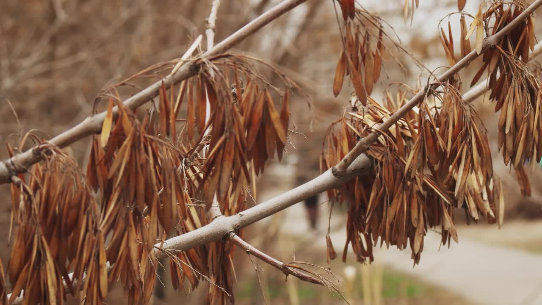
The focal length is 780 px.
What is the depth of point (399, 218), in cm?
56.4
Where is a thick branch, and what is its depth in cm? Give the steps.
Pixel: (257, 211)
Opposite edges: (13, 303), (371, 165)
Span in pixels = √((371 − 13)² + (303 − 165)²) = 384 px
True span ≈ 28.2 cm
Depth = focal length × true span ÷ span in pixels = 780 × 28.2 ÷ 384 = 57.3 cm
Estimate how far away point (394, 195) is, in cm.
56.6
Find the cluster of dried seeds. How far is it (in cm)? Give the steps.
Pixel: (414, 173)
Opposite edges: (341, 201), (487, 140)
Span in pixels = √((487 − 341)² + (201 − 140)²) = 158 px
True span ≈ 11.6 cm
Depth = focal length × true span ÷ span in pixels = 780 × 11.6 ÷ 158 = 57.3 cm
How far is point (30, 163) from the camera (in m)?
0.501
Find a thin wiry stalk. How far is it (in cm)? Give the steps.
Pixel: (271, 260)
Opposite edges: (228, 237), (322, 285)
Span in pixels = √((322 − 228)² + (285 − 237)²) = 106 px
True span ≈ 7.6 cm
Depth = focal length × true span ÷ span in pixels = 780 × 7.6 ÷ 106 = 55.9 cm
